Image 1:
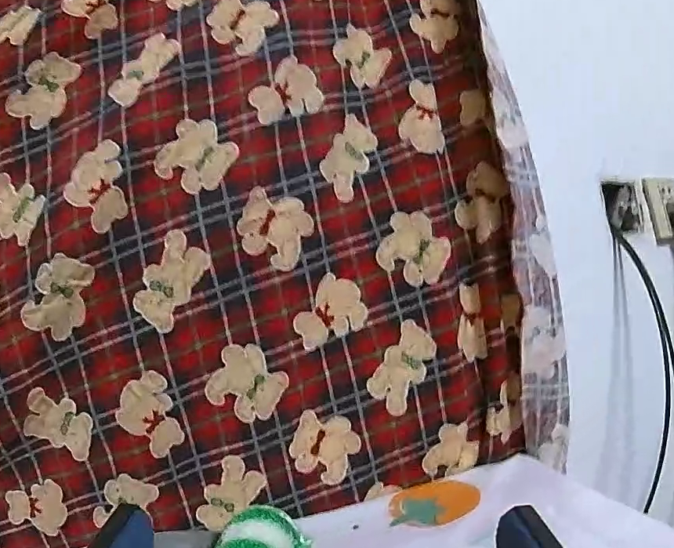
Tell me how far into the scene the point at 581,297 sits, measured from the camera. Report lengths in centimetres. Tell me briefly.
About 52.8 cm.
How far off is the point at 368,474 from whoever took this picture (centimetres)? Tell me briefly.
Depth: 44.6 cm.
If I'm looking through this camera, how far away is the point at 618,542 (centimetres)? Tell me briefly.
Estimated at 26.4 cm.
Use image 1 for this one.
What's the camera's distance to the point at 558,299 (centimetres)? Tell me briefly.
Roughly 45.1 cm.
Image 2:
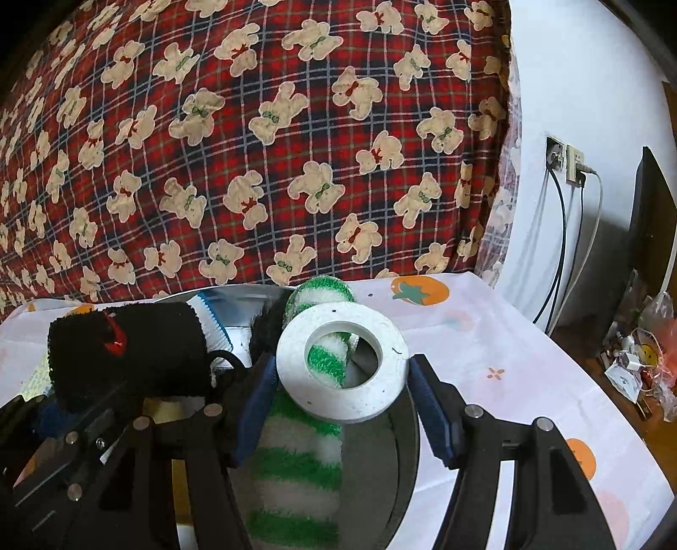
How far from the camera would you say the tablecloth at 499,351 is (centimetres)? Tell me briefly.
24.9 cm, roughly.
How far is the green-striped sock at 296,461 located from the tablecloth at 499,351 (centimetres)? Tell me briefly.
Close to 25.3 cm.
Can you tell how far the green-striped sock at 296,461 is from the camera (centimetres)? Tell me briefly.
Around 9.1 cm.
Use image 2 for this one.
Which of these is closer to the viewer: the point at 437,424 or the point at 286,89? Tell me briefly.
The nearer one is the point at 437,424.
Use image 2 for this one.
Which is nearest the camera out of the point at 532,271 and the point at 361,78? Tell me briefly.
Looks like the point at 361,78.
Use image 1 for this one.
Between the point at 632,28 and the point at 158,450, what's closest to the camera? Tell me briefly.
The point at 158,450 is nearer the lens.
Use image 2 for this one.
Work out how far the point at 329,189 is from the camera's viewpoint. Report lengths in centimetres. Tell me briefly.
The depth is 32.8 cm.
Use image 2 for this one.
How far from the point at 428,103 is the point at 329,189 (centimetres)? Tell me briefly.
I get 20.0 cm.
